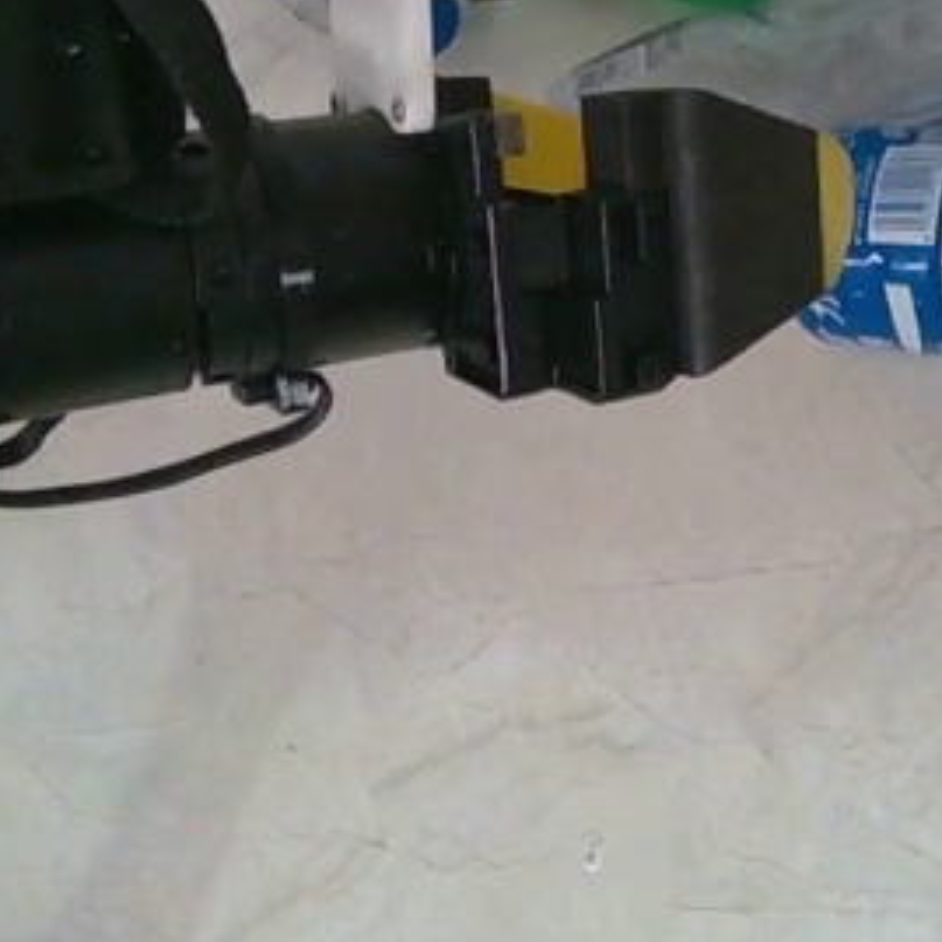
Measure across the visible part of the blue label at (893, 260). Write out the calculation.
Real size ≈ 6.0 cm
Opposite edges: (890, 348), (898, 131)
Size in the image = √((898 - 890)² + (348 - 131)²) = 217 px
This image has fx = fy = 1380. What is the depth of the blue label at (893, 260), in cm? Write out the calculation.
Depth = focal length × real size / size in the image = 1380 × 6.0 / 217 = 38.2 cm
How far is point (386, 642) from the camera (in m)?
0.506
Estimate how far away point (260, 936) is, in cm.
51.0
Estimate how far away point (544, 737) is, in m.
0.463
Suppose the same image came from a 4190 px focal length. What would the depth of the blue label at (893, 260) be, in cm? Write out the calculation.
Depth = focal length × real size / size in the image = 4190 × 6.0 / 217 = 115.9 cm
